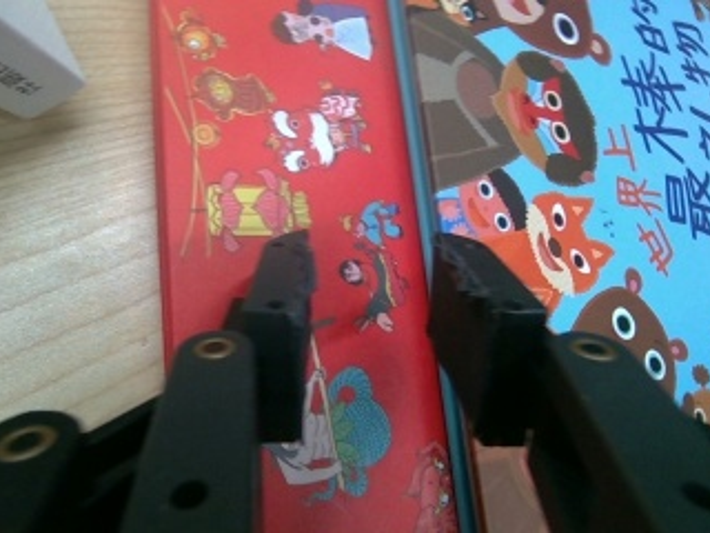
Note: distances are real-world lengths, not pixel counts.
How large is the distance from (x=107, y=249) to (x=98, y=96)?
38 mm

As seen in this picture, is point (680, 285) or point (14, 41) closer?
point (14, 41)

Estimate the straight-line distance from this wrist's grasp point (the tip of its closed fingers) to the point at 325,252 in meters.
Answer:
0.01

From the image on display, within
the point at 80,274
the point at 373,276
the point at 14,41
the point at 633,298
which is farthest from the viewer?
the point at 633,298

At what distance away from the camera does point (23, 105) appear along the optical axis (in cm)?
9.4

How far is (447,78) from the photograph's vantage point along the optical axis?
13.7cm

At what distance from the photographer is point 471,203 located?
126mm

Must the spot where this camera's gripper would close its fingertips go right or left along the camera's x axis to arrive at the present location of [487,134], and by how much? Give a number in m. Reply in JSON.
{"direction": "right", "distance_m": 0.035}

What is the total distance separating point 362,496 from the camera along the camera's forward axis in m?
0.11

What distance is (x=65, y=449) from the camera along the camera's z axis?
0.05m

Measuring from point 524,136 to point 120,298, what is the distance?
0.399ft

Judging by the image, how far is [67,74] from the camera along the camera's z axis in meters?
0.09

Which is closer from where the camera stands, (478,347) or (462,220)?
(478,347)

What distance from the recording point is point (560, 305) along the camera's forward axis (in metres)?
0.13

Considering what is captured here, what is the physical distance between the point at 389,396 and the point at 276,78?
84mm

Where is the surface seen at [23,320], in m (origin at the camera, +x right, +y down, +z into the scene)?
(-0.068, 0.011, 0.094)

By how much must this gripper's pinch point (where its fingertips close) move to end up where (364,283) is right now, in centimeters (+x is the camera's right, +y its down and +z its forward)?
(0.0, 0.2, 0.8)

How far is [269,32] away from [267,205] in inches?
1.90

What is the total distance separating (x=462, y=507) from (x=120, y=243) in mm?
101

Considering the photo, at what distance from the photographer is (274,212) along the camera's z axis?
11.3 centimetres

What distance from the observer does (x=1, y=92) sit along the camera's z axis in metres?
0.09

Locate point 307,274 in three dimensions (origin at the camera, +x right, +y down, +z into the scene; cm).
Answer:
(-0.9, 0.1, 8.7)

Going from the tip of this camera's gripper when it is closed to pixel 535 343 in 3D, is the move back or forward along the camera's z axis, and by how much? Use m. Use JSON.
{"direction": "back", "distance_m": 0.037}

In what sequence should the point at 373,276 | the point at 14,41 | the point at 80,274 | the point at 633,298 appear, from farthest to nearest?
1. the point at 633,298
2. the point at 373,276
3. the point at 80,274
4. the point at 14,41

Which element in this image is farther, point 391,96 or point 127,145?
point 391,96

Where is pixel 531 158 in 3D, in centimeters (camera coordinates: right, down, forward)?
(5.2, -3.2, 14.7)

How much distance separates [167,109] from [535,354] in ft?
0.30
